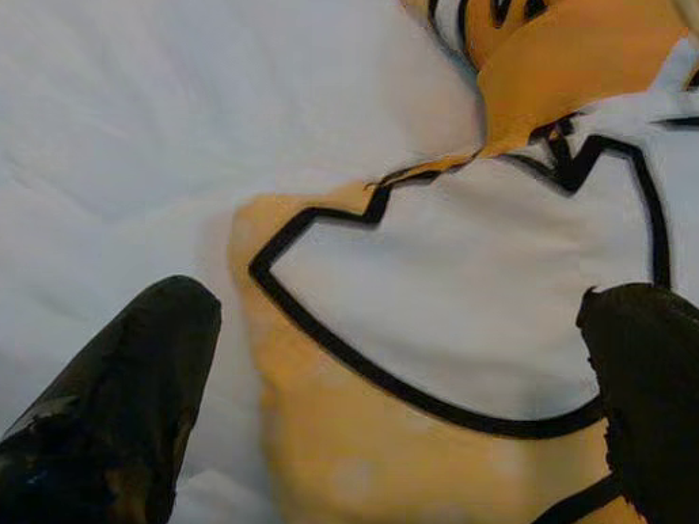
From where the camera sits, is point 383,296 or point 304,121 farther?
point 304,121

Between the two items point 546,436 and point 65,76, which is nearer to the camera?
point 546,436

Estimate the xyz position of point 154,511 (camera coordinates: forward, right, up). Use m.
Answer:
(0.070, -0.025, -0.032)

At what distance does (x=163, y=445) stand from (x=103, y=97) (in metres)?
0.158

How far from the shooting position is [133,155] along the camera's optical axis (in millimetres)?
186

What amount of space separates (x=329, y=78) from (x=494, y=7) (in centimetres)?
6.8

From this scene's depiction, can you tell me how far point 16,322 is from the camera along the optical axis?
0.166 meters

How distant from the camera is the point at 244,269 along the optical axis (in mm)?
157

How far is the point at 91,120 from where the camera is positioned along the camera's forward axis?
18.9 cm

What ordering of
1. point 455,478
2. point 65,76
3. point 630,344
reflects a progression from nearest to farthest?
point 630,344 < point 455,478 < point 65,76

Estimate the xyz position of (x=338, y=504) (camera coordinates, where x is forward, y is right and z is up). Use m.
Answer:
(0.142, -0.003, -0.063)

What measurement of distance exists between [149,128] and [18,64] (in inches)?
1.99

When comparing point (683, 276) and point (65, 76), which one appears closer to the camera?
point (683, 276)

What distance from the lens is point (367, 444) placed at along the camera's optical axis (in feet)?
0.471

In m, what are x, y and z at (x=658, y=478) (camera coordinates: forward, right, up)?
(0.075, 0.043, -0.030)

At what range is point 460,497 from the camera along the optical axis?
14.1 centimetres

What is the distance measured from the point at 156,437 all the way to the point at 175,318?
0.84 inches

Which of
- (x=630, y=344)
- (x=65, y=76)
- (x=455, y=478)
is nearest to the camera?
(x=630, y=344)

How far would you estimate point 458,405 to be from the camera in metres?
0.145

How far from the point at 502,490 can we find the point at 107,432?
11.0cm

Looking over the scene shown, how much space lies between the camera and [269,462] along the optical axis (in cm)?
15.1

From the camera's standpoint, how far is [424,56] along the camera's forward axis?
232mm

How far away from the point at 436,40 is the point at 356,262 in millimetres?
128
